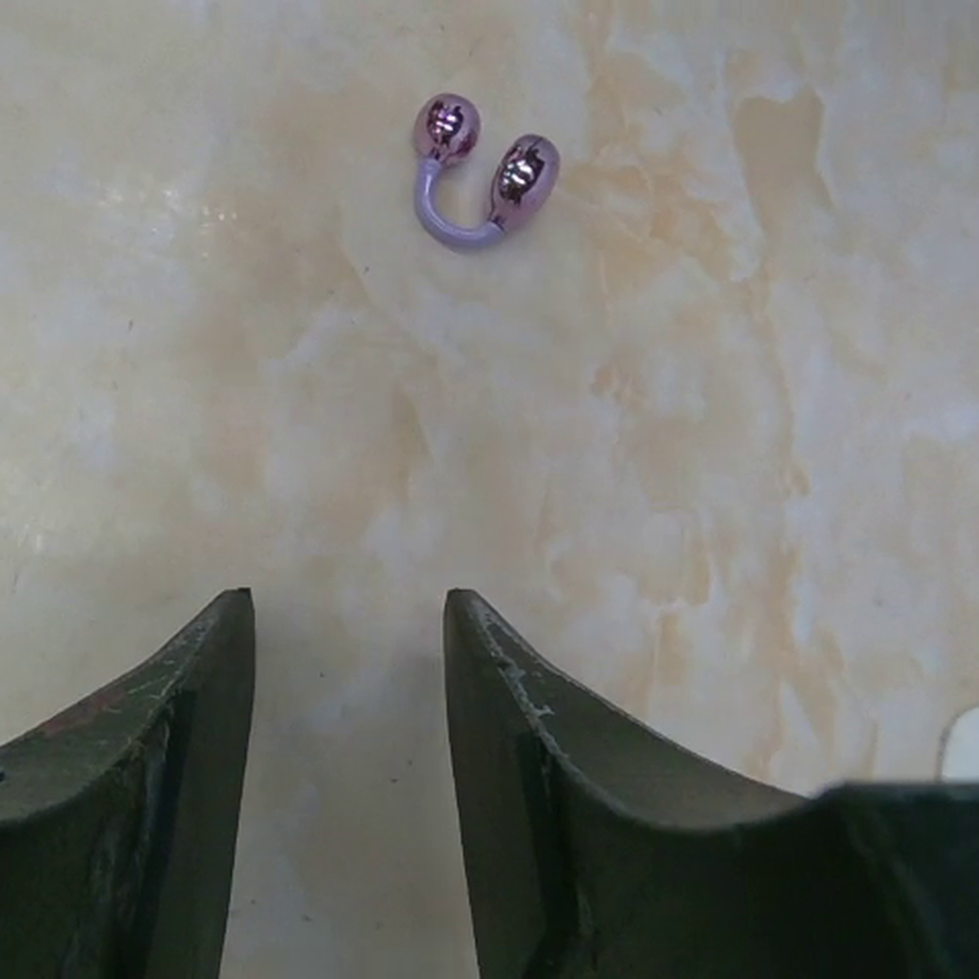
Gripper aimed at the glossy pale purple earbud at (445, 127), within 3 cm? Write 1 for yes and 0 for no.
0
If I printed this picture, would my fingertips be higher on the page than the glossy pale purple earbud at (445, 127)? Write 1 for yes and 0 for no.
0.
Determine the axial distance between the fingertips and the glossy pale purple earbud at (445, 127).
8 cm.
